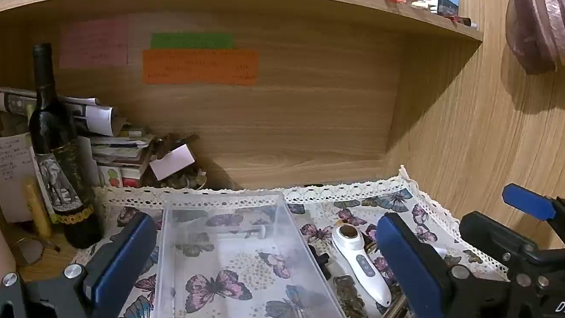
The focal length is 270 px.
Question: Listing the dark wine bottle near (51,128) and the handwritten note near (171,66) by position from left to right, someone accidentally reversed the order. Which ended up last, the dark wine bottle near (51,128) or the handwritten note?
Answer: The dark wine bottle.

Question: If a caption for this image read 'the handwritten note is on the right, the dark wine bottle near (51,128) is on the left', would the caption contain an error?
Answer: No.

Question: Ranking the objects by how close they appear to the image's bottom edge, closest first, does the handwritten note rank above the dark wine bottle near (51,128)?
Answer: No.

